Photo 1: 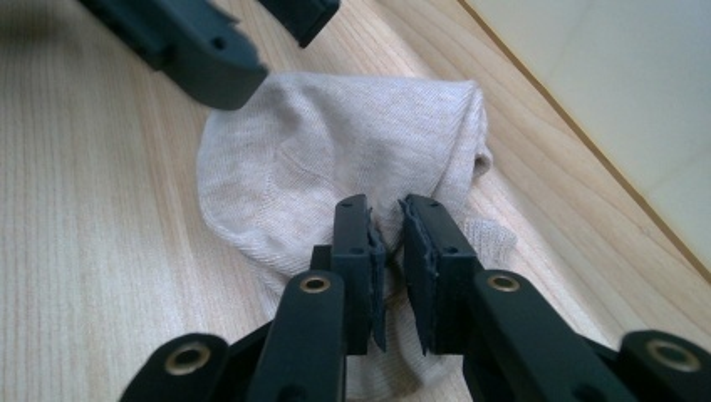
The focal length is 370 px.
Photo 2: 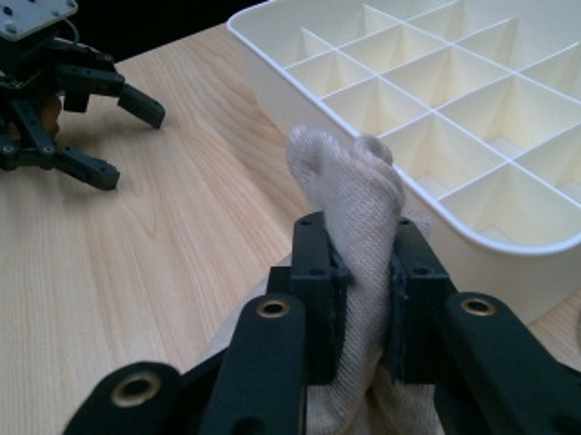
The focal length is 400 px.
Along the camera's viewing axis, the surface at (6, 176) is 36.3 cm out.
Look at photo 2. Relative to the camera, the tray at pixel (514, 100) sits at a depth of 23.6 cm.
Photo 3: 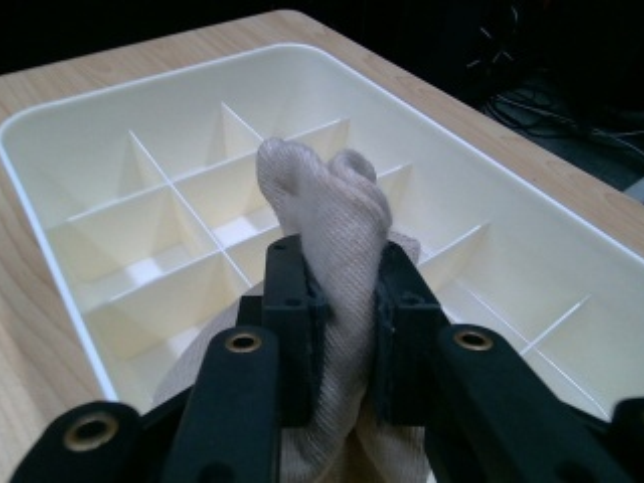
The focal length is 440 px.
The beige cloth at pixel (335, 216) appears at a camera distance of 9.0 cm.
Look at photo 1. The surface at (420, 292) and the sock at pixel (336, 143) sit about 4.7 cm from each other.
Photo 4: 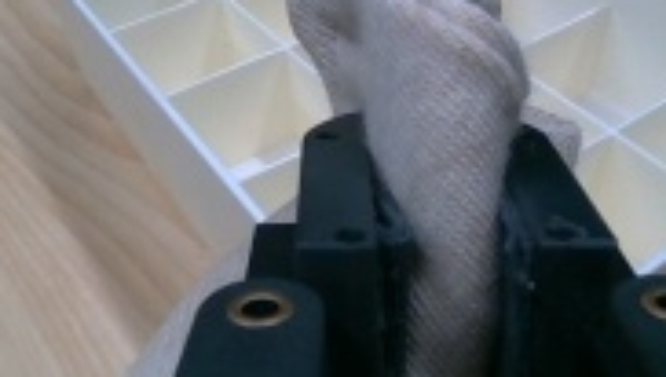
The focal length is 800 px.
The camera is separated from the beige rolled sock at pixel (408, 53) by 9.0 cm.
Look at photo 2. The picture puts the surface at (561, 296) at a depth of 17.4 cm.
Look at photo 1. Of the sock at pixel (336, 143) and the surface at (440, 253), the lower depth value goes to the surface at (440, 253).
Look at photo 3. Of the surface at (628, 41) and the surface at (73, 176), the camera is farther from the surface at (628, 41).
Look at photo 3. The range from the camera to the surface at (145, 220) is 23.1 cm.
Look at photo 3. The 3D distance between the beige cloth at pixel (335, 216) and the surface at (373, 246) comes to 1.0 cm.
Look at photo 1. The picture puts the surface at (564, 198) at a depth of 13.1 cm.
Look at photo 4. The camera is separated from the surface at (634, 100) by 33.4 cm.
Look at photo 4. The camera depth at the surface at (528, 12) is 36.8 cm.
